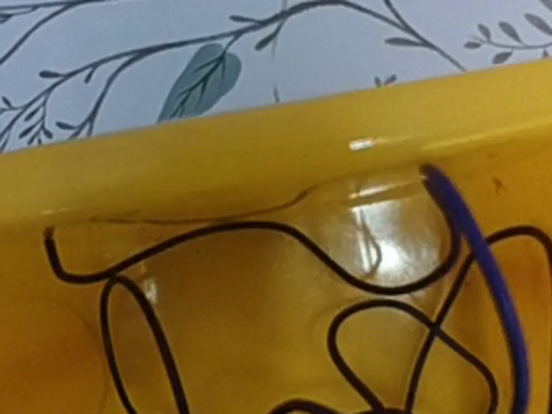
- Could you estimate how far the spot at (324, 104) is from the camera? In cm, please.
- 6.7 cm.
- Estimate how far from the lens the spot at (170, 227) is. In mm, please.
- 139 mm.
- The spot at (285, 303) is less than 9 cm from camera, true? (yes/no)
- No.
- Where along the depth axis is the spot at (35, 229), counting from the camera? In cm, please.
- 7.0 cm.
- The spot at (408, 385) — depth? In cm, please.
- 13.7 cm.
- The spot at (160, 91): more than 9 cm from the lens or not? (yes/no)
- Yes.
